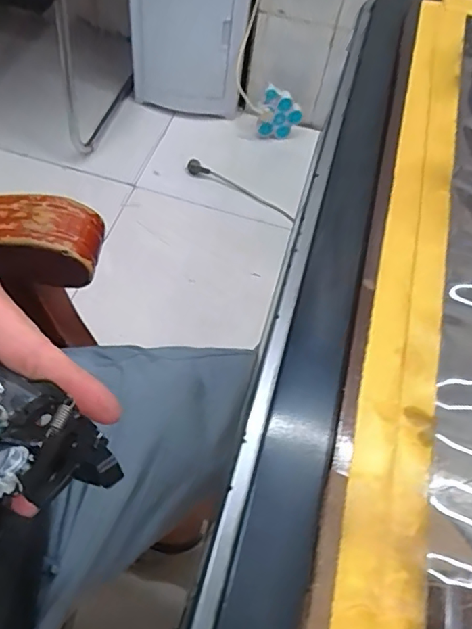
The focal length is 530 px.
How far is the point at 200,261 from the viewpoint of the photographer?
4.338 ft

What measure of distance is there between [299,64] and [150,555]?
1.374m

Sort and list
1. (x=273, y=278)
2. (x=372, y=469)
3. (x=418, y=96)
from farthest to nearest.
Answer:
(x=273, y=278) > (x=418, y=96) > (x=372, y=469)

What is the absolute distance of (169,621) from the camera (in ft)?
2.791

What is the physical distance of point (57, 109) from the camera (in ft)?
6.362

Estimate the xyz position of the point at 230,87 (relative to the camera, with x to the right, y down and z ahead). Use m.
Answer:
(-0.021, -0.642, 1.579)

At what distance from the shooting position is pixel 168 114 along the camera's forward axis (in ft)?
5.420

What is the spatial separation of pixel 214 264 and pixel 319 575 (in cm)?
114.7

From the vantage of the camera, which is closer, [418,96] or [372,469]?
[372,469]

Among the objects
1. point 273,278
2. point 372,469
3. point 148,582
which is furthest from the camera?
point 273,278

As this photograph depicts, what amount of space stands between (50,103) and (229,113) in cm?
75.8

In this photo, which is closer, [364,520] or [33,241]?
[364,520]

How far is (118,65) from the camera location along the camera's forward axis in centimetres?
191.6

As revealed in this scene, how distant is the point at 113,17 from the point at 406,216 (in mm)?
1867

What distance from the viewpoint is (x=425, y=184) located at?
1.096 feet

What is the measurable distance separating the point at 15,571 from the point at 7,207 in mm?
291

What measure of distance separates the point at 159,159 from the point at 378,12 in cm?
110.1

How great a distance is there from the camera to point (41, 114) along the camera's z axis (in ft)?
6.306

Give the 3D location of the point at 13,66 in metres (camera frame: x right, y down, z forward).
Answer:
(-0.841, -0.929, 2.011)

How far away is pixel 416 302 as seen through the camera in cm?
28.0

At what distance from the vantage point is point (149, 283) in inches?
49.87

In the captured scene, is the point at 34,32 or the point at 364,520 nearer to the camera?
the point at 364,520

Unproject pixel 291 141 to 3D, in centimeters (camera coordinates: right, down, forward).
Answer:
(15.9, -50.8, 164.2)
